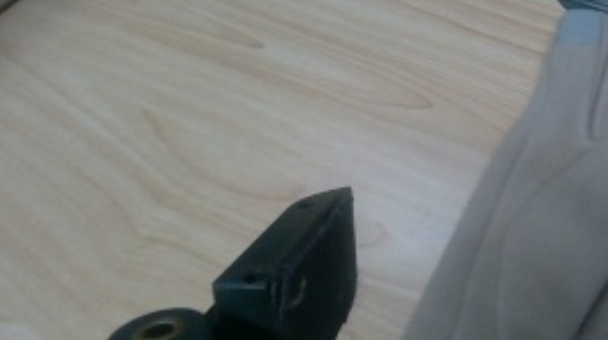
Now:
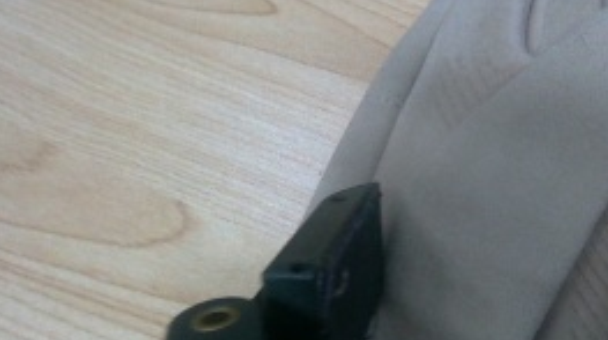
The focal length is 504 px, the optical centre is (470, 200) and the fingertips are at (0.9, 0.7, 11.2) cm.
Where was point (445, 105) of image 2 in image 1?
[538, 170]
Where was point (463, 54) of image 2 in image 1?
[550, 140]
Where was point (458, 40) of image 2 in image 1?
[547, 131]
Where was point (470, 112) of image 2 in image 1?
[554, 175]
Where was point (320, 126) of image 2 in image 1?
[461, 180]
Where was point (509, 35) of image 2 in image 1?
[579, 129]
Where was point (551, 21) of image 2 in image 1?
[606, 121]
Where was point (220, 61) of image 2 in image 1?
[398, 137]
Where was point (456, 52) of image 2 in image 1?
[546, 138]
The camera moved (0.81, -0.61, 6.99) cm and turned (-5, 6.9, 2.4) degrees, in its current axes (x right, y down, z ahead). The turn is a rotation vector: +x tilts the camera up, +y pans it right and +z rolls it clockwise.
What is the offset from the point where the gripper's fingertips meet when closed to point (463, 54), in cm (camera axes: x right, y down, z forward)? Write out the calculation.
Same point in image 1: (550, 140)
Lens distortion: small
Without the rotation = (550, 140) rotated by (5, -6.9, -2.4) degrees = (486, 94)
Disparity in y = 94 − 54 = 40 px
Pixels from centre = 94 − 200 = -106 px
Depth = (focal length × move down − pixels from centre × move ahead) / disparity = (504 × (-0.61) − (-106) × 6.99) / 40 = (-307.44 − (-740.94)) / 40 = 433.5 / 40 = 10.8 cm
Right of the camera = (x − centre x) × depth / focal length = (463 − 470) × 10.8 / 504 = -0.2 cm
Down from the camera = (y − centre y) × depth / focal length = (54 − 200) × 10.8 / 504 = -3.1 cm
From the fingertips = (right, down, depth) − fingertips = (-0.2, -3.1, 10.8) − (0.9, 0.7, 11.2) = (-1.1, -3.8, -0.4) cm
Would closing now pinch that exact spot? no
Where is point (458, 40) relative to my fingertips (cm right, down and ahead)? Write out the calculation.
Same point in image 1: (547, 131)
Lens distortion: small
Without the rotation = (547, 131) rotated by (5, -6.9, -2.4) degrees = (483, 85)
Disparity in y = 85 − 40 = 45 px
Pixels from centre = 85 − 200 = -115 px
Depth = (focal length × move down − pixels from centre × move ahead) / disparity = (504 × (-0.61) − (-115) × 6.99) / 45 = (-307.44 − (-803.85)) / 45 = 496.41 / 45 = 11.0 cm
Right of the camera = (x − centre x) × depth / focal length = (458 − 470) × 11.0 / 504 = -0.3 cm
Down from the camera = (y − centre y) × depth / focal length = (40 − 200) × 11.0 / 504 = -3.5 cm
From the fingertips = (right, down, depth) − fingertips = (-0.3, -3.5, 11.0) − (0.9, 0.7, 11.2) = (-1.2, -4.2, -0.2) cm
Would closing now pinch that exact spot? no
